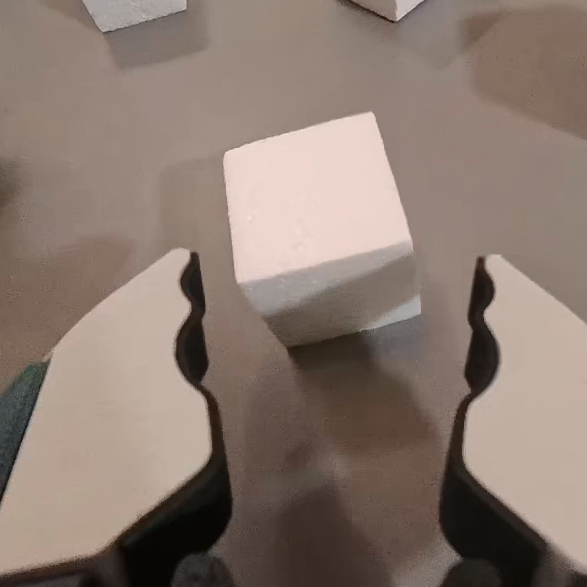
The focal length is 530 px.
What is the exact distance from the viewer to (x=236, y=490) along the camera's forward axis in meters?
0.17

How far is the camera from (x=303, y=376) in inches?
7.08

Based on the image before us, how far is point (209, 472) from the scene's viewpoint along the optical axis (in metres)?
0.07

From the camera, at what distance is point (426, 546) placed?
148mm

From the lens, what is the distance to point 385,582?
147 millimetres

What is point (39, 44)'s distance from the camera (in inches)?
11.99

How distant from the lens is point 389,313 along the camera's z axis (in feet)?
0.56

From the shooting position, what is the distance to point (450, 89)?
222 millimetres

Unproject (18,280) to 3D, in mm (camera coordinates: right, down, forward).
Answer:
(-110, -6, 229)

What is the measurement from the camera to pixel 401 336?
17.7 centimetres
